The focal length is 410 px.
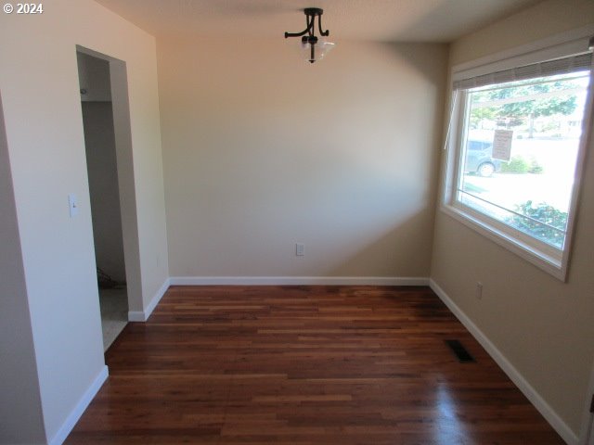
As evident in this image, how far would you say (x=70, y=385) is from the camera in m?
2.23

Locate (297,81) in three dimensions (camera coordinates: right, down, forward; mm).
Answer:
(4, -1304, 3805)

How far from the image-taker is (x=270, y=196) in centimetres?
405

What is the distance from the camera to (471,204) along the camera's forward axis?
357 centimetres

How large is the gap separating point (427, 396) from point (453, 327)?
1017 mm

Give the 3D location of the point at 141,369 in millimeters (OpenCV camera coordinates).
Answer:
(-1049, 992, 2785)

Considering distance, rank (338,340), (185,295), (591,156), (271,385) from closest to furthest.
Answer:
(591,156) → (271,385) → (338,340) → (185,295)

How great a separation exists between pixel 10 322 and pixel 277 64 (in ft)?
9.54

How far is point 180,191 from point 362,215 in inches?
71.0

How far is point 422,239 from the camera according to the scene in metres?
4.19

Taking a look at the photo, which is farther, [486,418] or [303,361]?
[303,361]

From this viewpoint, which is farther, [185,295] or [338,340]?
[185,295]

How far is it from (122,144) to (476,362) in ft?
10.0

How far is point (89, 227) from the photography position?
2.46 metres

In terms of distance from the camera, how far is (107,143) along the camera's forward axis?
3941 millimetres

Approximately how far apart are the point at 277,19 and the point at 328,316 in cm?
240

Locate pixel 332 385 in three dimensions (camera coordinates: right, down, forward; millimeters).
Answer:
(229, 1042, 2641)

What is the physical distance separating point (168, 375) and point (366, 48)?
3161 millimetres

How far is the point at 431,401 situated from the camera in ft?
8.17

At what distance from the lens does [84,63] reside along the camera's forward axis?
11.8ft

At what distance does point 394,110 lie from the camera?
3.88 meters

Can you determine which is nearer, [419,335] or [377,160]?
[419,335]

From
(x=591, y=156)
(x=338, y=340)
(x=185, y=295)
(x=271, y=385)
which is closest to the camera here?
(x=591, y=156)
